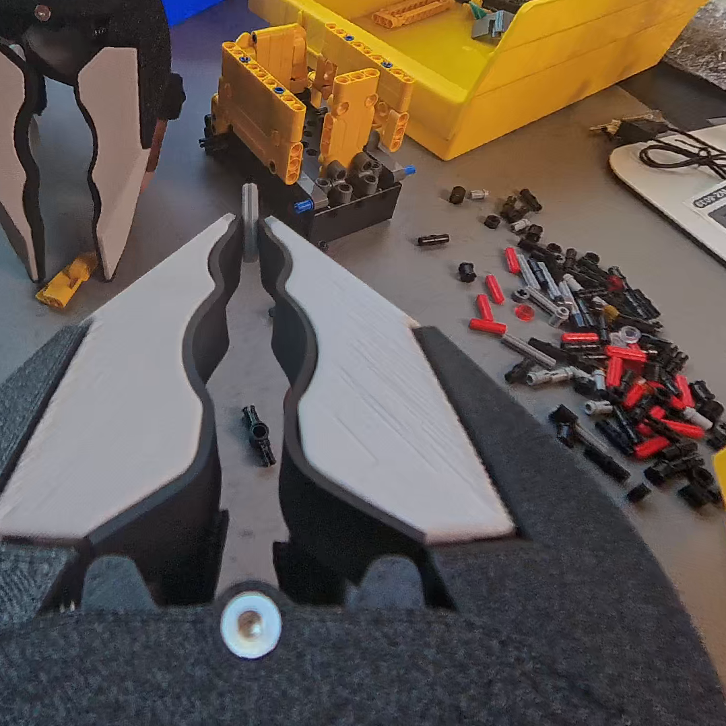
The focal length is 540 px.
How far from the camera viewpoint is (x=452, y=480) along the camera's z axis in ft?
0.251

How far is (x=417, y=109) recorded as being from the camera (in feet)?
1.026

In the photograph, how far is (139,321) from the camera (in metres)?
0.090

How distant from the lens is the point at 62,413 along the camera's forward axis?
7.3 cm

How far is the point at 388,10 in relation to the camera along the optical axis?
43.6 centimetres

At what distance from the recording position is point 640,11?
35.5 cm

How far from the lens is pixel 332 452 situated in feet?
0.251

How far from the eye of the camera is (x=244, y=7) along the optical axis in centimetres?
42.0

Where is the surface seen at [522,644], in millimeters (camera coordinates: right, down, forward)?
(13, 25, 59)

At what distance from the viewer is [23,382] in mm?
76
